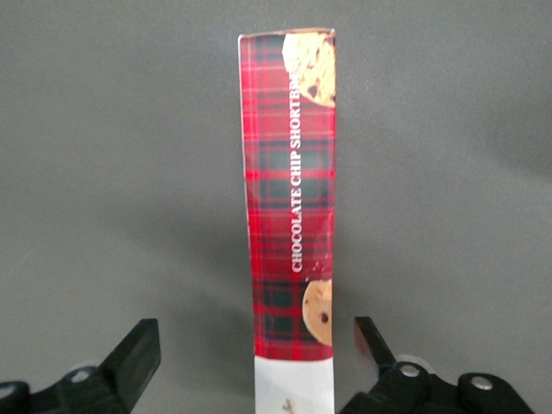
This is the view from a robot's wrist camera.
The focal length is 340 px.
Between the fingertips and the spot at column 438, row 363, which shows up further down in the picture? The spot at column 438, row 363
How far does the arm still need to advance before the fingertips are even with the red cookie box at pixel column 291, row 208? 24 mm
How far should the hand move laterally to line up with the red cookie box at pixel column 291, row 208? Right by 19 mm
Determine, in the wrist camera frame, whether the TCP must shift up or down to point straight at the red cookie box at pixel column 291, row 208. Up
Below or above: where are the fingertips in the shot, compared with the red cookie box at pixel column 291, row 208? Below
